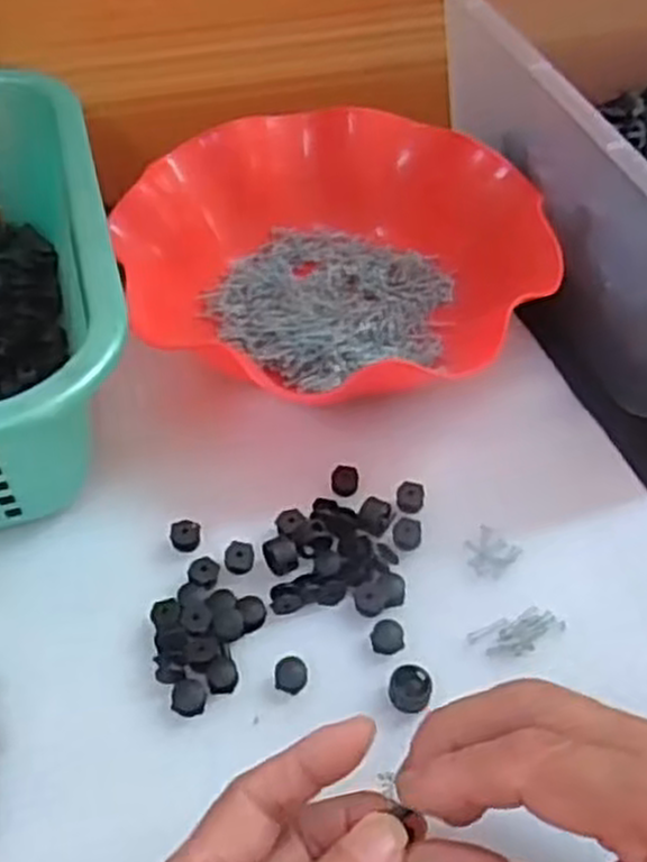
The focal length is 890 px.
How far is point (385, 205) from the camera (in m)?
0.461
